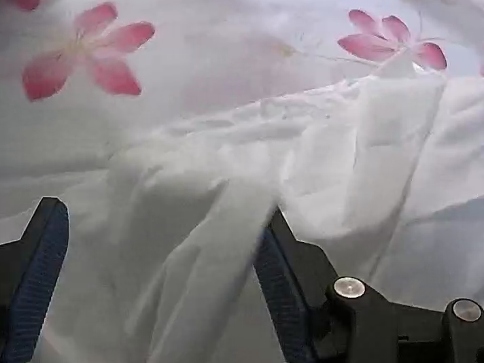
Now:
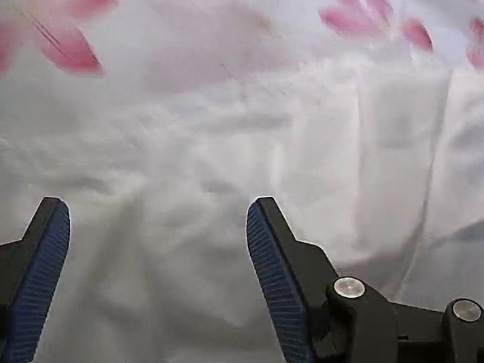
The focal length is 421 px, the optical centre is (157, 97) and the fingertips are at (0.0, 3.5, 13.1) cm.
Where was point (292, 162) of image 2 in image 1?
[299, 164]
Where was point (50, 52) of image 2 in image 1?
[97, 78]
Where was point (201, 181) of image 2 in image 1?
[219, 180]
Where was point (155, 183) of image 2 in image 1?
[178, 184]
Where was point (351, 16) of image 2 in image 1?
[368, 40]
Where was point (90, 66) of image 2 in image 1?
[132, 90]
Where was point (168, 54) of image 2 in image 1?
[200, 78]
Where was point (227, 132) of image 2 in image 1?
[246, 141]
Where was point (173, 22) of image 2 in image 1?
[205, 51]
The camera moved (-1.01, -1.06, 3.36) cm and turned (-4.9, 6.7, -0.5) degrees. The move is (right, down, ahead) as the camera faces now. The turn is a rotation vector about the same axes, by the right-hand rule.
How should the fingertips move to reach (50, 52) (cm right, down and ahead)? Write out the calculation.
Match in image 1: (97, 78)
Lens distortion: too large to triangulate
Estimated depth ~ 22.0 cm
Right of the camera = (x - centre x) * depth / focal length = (50 - 157) * 22.0 / 421 = -5.6 cm
Down from the camera = (y - centre y) * depth / focal length = (52 - 97) * 22.0 / 421 = -2.4 cm
From the fingertips = (right, down, depth) - fingertips = (-5.6, -2.4, 22.0) - (0.0, 3.5, 13.1) = (-5.6, -5.9, 8.9) cm
Between the fingers? no
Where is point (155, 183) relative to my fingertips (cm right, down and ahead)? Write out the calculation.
Match in image 1: (178, 184)
Lens distortion: small
With the camera's turn undone = (178, 184) rotated by (4.9, -6.7, 0.5) degrees = (128, 147)
Parallax in y = 147 - 183 = -36 px
Pixels from centre = 147 - 97 = 50 px
Depth = (focal length * move down - pixels from centre * move ahead) / parallax = (421 * (-1.06) - 50 * 3.36) / (-36) = (-446.26 - 168) / (-36) = -614.26 / (-36) = 17.1 cm
Right of the camera = (x - centre x) * depth / focal length = (155 - 157) * 17.1 / 421 = -0.1 cm
Down from the camera = (y - centre y) * depth / focal length = (183 - 97) * 17.1 / 421 = 3.5 cm
From the fingertips = (right, down, depth) - fingertips = (-0.1, 3.5, 17.1) - (0.0, 3.5, 13.1) = (-0.1, 0.0, 4.0) cm
Between the fingers? no
